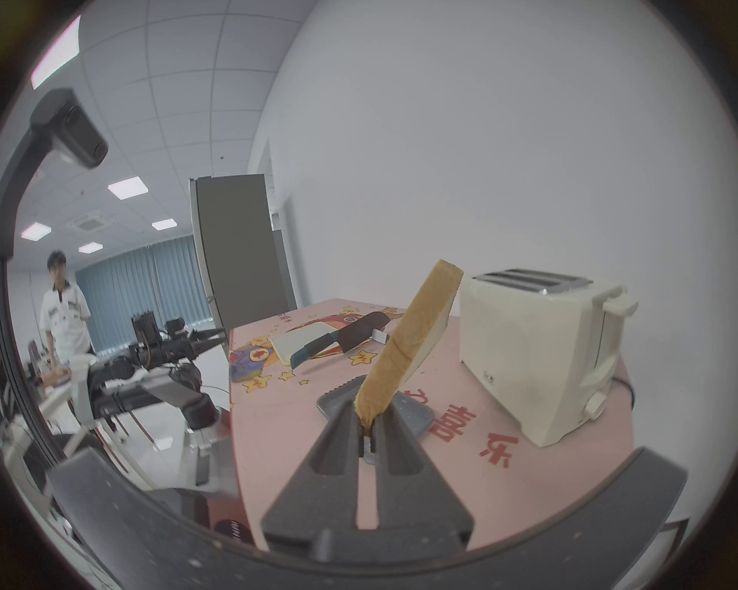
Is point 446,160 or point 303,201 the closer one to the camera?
point 446,160

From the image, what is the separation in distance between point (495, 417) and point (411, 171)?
641 millimetres

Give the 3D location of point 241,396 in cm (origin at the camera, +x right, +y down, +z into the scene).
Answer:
(-25.1, 20.2, 32.6)

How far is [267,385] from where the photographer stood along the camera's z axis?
365 millimetres

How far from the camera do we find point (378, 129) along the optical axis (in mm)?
593

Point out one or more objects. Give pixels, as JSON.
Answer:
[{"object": "bread", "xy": [411, 338]}]

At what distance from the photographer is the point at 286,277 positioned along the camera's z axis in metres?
1.926

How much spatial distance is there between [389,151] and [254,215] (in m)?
1.005

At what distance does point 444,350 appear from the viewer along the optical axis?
39.4cm

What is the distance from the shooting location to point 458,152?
413mm

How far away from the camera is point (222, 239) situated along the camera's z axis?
105.4cm

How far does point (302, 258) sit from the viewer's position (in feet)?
4.756

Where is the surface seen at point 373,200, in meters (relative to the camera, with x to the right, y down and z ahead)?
(0.017, -0.360, 0.720)

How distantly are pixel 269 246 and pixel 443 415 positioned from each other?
1367 mm

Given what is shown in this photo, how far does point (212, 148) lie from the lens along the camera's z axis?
191.2cm

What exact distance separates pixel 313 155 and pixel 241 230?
0.644m

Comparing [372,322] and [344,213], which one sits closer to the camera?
[372,322]

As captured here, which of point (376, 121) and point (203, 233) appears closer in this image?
point (376, 121)
